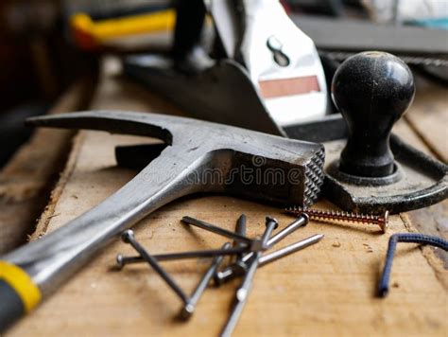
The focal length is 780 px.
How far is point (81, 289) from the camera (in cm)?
31.1
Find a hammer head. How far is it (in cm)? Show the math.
Pixel: (214, 156)
Edge pixels: (29, 119), (321, 182)
Span in pixels = √((321 − 29)² + (182 − 119)²) = 299 px
Physical span ≈ 14.0 cm
Distance = focal length × physical span / span in pixels = 780 × 14.0 / 299 = 36.5 cm
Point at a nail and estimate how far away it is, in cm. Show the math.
Pixel: (181, 256)
Edge pixels: (116, 261), (248, 249)
Span in pixels = √((248 − 116)² + (261 − 249)²) = 133 px
Physical span ≈ 5.4 cm
Distance = focal length × physical span / span in pixels = 780 × 5.4 / 133 = 31.7 cm
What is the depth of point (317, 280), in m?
0.317
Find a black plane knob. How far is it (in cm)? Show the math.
Pixel: (370, 109)
Edge pixels: (365, 176), (376, 51)
Span in pixels = √((376 − 365)² + (176 − 51)²) = 125 px
Physical span ≈ 5.8 cm
Distance = focal length × physical span / span in pixels = 780 × 5.8 / 125 = 36.2 cm
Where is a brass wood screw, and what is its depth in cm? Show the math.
Pixel: (342, 216)
Edge pixels: (285, 209), (387, 221)
Span in pixels = √((387 − 285)² + (221 − 209)²) = 103 px
Physical span ≈ 4.6 cm
Distance = focal length × physical span / span in pixels = 780 × 4.6 / 103 = 34.8 cm
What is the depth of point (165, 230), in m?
0.348
